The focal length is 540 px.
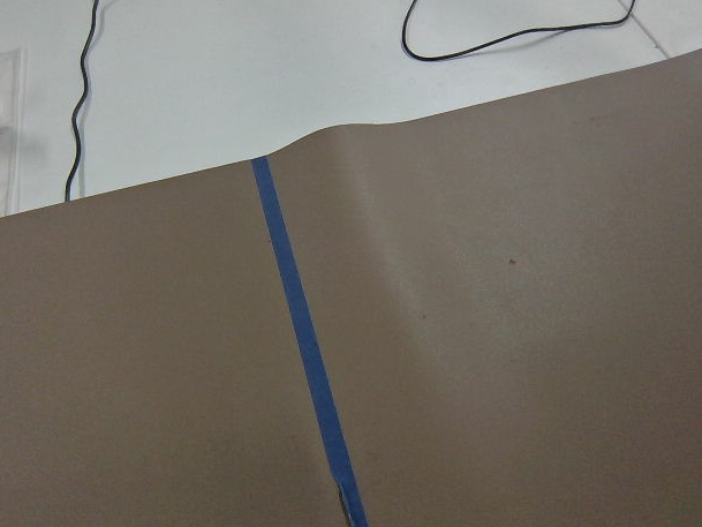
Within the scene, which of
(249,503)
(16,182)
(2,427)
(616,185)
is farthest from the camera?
(16,182)

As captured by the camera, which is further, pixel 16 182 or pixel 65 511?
pixel 16 182

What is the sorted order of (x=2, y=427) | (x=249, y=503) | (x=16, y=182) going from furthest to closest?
(x=16, y=182), (x=2, y=427), (x=249, y=503)

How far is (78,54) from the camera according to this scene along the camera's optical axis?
0.552m

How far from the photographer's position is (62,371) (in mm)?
278

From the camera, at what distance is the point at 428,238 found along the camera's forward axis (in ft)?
1.018

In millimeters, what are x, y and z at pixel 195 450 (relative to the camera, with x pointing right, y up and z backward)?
(-75, -90, -257)

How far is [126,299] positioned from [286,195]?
0.110 meters

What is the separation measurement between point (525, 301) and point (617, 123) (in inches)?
5.82

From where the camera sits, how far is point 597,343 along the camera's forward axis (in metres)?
0.277

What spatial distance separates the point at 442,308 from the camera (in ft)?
0.945

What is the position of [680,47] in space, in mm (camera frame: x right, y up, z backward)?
(330, 216, -539)

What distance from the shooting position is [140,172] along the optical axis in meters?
0.475

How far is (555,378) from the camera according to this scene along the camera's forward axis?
268 millimetres

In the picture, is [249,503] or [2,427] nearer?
[249,503]

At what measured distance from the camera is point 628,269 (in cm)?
29.7

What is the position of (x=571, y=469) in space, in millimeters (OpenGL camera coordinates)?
(101, -95, -247)

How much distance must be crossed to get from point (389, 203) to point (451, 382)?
113mm

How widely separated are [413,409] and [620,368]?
0.107m

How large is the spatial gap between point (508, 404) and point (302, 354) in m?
0.106

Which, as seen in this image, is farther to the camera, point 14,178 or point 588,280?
point 14,178

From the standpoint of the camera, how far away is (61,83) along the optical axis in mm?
532

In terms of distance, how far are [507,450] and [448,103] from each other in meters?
0.352
